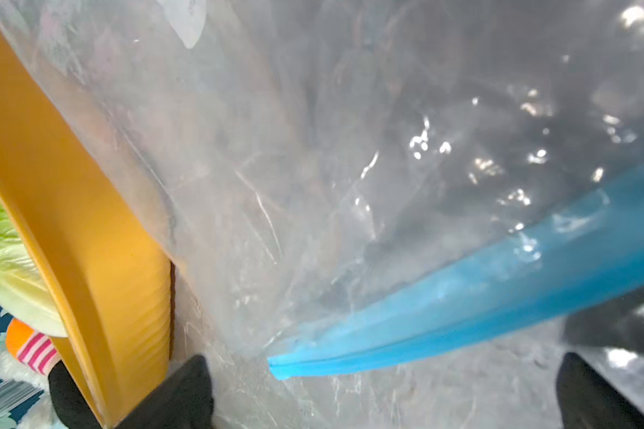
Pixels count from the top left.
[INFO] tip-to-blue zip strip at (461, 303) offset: 0.026 m right, 0.000 m up, 0.022 m forward
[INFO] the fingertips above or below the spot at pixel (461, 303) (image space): below
